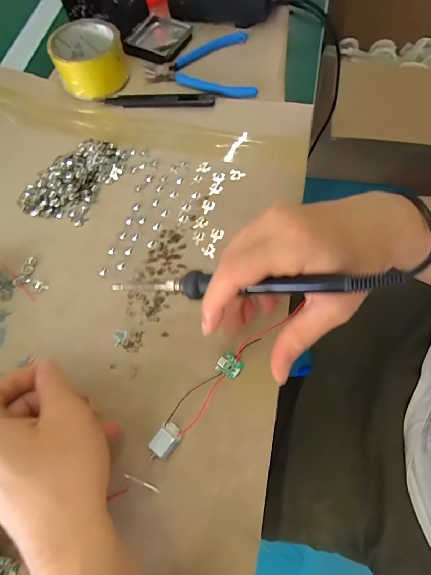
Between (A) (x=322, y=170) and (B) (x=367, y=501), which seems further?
(A) (x=322, y=170)

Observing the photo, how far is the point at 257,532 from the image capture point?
9.88 inches

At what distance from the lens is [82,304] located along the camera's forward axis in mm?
328

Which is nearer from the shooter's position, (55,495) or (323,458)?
(55,495)

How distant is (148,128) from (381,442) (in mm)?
461

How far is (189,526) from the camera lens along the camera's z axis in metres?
0.256

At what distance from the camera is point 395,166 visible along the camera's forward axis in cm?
113.5

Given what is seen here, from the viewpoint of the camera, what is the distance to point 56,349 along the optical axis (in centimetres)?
31.1

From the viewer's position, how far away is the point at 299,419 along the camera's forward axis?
0.417m

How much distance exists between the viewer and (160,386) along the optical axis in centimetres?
29.7

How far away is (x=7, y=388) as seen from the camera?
242 millimetres

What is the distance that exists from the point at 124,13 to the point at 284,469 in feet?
1.973

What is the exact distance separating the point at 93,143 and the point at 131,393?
0.290m

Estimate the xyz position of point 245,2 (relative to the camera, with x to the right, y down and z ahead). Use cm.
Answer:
(3.9, -37.8, 45.3)

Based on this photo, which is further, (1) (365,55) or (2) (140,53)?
(1) (365,55)

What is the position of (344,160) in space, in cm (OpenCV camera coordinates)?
(43.6, -42.9, 115.6)

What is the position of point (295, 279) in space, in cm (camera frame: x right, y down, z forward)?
(5.1, -0.5, 21.8)

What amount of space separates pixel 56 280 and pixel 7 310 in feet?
0.173

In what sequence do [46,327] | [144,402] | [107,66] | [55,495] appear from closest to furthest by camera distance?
[55,495]
[144,402]
[46,327]
[107,66]

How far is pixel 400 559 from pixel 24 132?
62.9cm

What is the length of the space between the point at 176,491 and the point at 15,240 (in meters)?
0.292

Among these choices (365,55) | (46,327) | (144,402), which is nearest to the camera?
(144,402)

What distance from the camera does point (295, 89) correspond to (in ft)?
1.495
